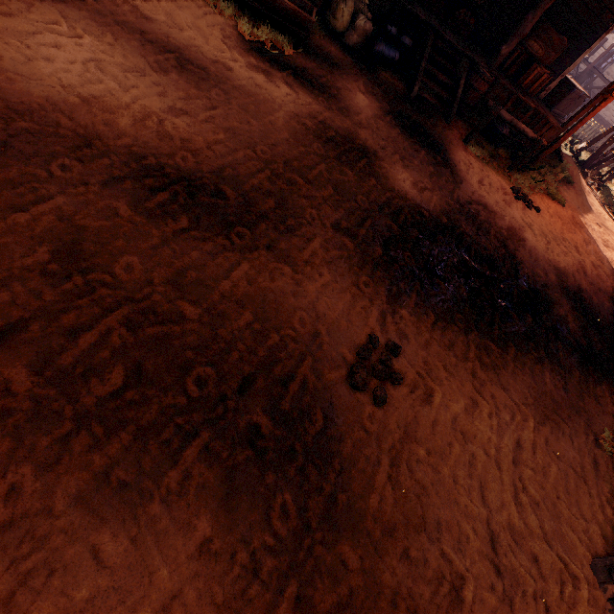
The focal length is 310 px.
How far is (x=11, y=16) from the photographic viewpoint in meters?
2.87

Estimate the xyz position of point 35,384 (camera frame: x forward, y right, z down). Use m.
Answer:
(1.68, -1.49, 0.42)

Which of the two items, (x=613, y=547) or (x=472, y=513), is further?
(x=613, y=547)

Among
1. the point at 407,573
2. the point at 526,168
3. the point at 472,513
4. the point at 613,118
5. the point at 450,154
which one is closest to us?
the point at 407,573

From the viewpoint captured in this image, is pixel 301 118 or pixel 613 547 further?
pixel 301 118

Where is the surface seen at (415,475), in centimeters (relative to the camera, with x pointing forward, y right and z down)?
(248, 88, 136)

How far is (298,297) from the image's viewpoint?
282 centimetres

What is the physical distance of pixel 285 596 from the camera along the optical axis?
5.67 feet

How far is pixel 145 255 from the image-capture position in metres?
2.35

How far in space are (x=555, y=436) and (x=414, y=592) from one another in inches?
106

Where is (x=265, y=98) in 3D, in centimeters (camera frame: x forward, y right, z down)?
(424, -58, -288)

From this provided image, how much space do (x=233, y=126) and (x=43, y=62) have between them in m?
1.73

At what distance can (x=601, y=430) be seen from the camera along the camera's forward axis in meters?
4.05

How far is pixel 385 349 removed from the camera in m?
3.00

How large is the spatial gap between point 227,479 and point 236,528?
0.26 meters

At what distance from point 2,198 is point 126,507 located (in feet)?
7.05

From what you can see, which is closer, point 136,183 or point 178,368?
point 178,368

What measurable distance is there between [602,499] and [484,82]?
29.0 feet

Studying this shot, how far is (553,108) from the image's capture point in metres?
10.6

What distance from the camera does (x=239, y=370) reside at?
2246 millimetres

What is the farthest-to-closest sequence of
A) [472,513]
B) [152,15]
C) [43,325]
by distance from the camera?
1. [152,15]
2. [472,513]
3. [43,325]

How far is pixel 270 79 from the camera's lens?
4582 mm

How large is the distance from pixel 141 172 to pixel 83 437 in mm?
2172
